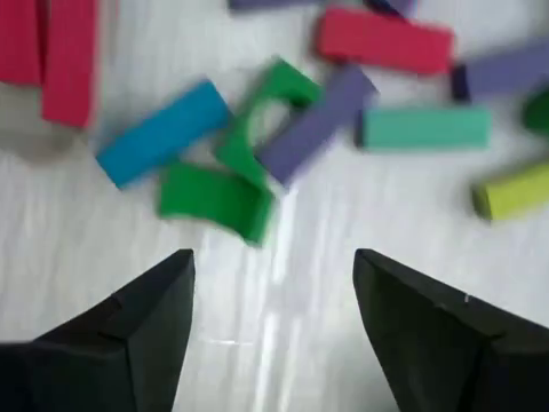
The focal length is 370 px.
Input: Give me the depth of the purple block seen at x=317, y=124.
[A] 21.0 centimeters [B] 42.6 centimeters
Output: [A]
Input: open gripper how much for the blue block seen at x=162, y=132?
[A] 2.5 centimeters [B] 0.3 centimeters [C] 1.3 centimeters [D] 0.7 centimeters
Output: [A]
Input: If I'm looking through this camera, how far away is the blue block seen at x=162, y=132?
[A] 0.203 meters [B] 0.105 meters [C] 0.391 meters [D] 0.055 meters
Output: [A]
